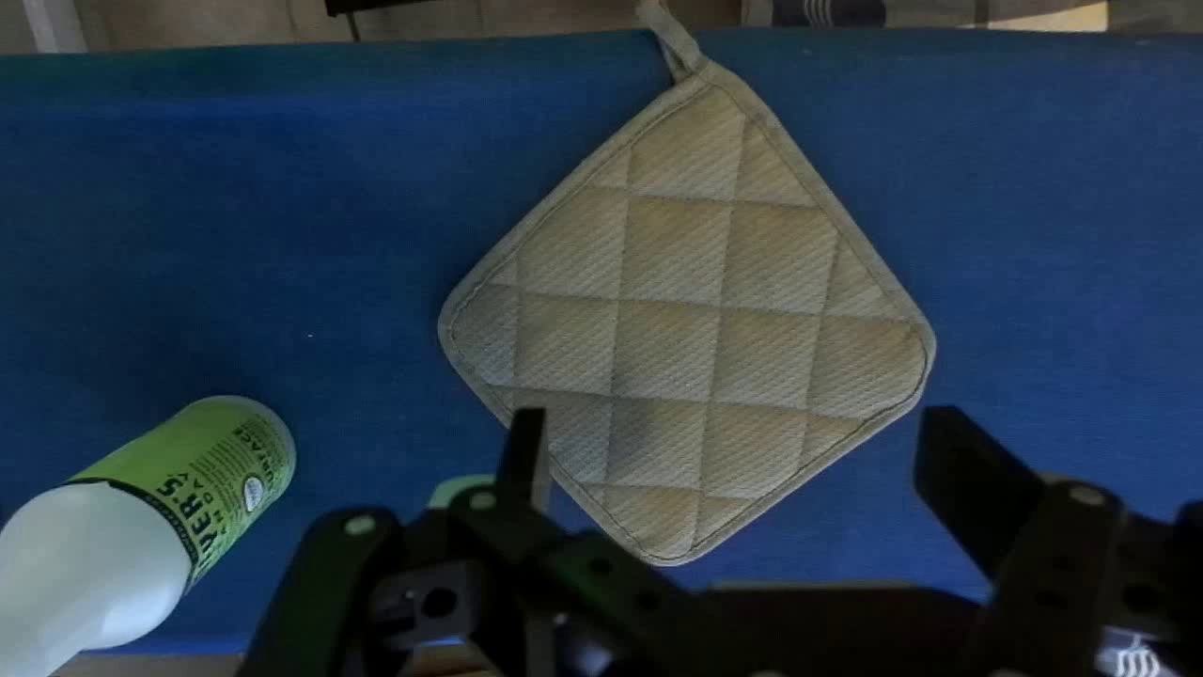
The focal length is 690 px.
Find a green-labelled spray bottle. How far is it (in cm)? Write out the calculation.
Position in the image: (155, 517)
Edges: (92, 464), (175, 604)
Span in pixels = √((175 − 92)² + (604 − 464)²) = 163 px
Actual span ≈ 6.6 cm
Distance = focal length × actual span ÷ span in pixels = 690 × 6.6 ÷ 163 = 27.9 cm
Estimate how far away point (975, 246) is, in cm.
36.1
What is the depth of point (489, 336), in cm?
37.4
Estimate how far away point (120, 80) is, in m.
0.333
